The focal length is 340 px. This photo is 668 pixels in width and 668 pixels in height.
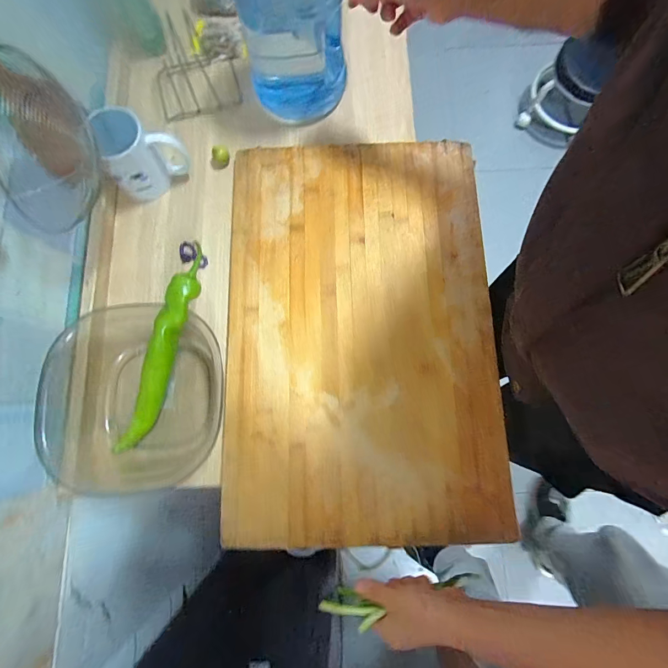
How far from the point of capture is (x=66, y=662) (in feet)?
1.426

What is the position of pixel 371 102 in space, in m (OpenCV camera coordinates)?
(0.071, -0.433, 0.644)

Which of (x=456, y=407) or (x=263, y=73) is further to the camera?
(x=263, y=73)

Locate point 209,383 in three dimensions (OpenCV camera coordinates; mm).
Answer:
(-175, 70, 482)

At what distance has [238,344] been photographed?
477mm

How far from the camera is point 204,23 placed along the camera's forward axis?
1.860ft

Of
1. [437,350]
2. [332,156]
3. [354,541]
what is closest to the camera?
[354,541]

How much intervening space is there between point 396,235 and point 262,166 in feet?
0.762

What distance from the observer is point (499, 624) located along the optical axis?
0.941 ft

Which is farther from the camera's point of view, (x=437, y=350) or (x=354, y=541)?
(x=437, y=350)

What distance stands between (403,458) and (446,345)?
0.160 metres

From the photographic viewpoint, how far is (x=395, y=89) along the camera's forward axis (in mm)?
636

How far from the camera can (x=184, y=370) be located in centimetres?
48.2

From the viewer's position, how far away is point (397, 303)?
1.564 ft

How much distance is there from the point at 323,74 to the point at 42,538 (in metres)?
0.746

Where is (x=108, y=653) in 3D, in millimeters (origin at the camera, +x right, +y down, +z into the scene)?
(-335, 475, 510)

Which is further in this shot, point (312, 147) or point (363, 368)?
point (312, 147)

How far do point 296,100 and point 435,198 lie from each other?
276 mm

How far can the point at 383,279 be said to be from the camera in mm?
485

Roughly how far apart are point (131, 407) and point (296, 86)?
55.4 centimetres

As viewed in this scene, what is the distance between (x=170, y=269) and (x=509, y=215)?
144.1 cm

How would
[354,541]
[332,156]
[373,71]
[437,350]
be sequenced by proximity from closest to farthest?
[354,541], [437,350], [332,156], [373,71]

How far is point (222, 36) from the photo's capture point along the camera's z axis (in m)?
0.571
